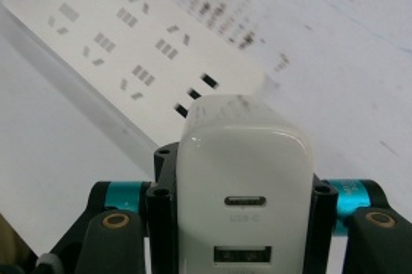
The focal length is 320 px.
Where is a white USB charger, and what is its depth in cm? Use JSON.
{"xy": [244, 216], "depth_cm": 7.6}
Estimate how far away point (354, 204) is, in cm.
8.5
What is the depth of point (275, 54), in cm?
24.6
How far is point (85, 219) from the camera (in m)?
0.08
